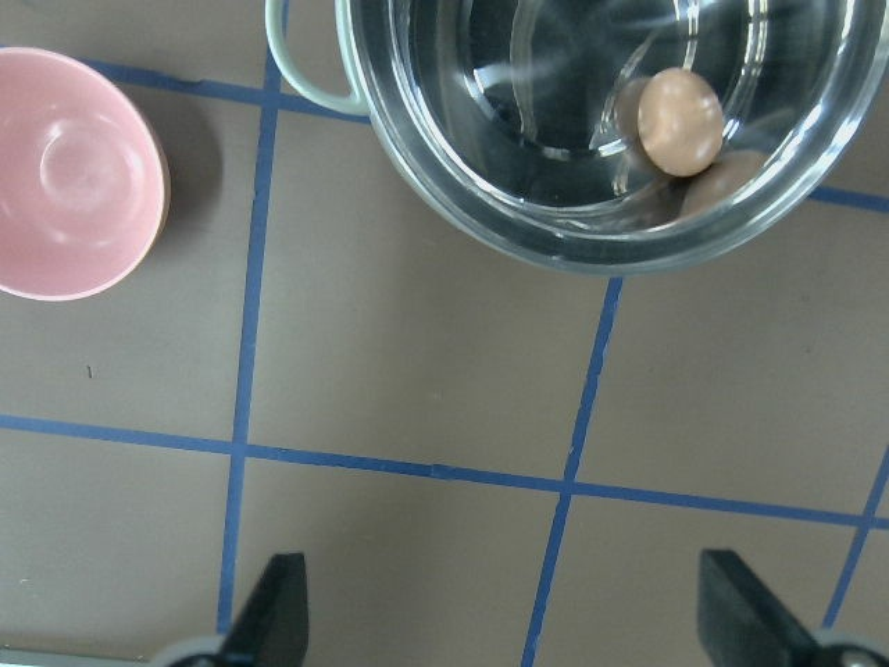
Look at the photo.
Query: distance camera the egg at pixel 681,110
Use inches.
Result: about 13.3 inches
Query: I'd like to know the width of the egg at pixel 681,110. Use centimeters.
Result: about 4.3 centimeters
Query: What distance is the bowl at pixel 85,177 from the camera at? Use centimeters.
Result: about 38.4 centimeters
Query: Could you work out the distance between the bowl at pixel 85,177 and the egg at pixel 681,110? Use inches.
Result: about 13.6 inches
